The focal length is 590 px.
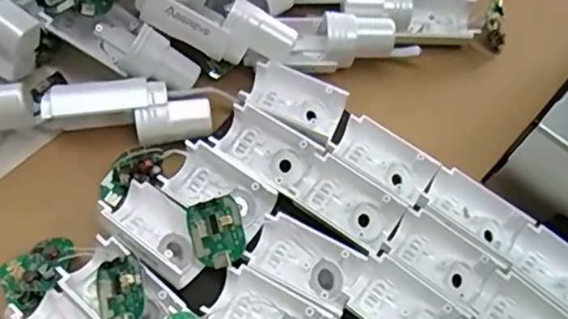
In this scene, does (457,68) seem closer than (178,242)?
No

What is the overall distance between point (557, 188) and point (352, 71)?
14.6 cm

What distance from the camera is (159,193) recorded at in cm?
32.3

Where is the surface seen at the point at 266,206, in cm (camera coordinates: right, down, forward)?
(-1.0, 2.6, 32.8)

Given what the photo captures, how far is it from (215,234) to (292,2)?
0.549 ft

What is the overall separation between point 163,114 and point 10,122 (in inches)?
3.39

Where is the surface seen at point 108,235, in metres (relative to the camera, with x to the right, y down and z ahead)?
(-0.089, 0.038, 0.301)

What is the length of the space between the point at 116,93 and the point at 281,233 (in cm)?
12.2

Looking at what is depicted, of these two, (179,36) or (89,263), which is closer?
(89,263)

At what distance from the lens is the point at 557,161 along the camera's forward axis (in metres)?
0.303

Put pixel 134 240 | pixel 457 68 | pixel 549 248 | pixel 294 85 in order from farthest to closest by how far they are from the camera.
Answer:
pixel 457 68 > pixel 294 85 > pixel 549 248 > pixel 134 240

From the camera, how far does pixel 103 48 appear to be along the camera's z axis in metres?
0.360

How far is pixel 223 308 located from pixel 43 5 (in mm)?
198

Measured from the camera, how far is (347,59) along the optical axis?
372 mm

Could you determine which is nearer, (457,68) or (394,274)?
(394,274)

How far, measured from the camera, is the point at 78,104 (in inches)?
13.06

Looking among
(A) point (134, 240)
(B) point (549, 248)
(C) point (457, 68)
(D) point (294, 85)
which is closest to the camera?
(A) point (134, 240)

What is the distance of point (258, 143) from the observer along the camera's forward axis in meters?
0.349

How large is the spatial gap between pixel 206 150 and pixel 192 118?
0.082ft

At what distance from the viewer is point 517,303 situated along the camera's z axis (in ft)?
1.028

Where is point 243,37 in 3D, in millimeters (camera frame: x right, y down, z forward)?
(-24, -71, 348)

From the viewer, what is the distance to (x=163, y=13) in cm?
33.9

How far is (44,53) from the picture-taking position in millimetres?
374
